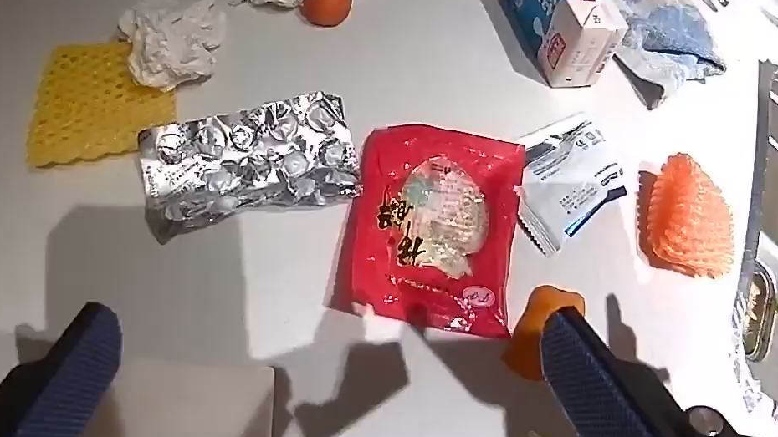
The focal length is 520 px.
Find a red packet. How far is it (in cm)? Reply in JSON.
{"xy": [431, 232], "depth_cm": 27.5}
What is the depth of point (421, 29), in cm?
35.9
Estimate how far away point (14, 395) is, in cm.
6.9
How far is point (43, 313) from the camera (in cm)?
23.4
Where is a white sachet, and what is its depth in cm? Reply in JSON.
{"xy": [569, 178], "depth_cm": 28.6}
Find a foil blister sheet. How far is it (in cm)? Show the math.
Pixel: (247, 174)
Edges: (143, 188), (353, 142)
Size in pixels = sqrt((353 - 143)^2 + (188 - 142)^2) = 215 px
True size ≈ 12.2 cm
Depth = focal length * true size / size in pixels = 520 * 12.2 / 215 = 29.5 cm
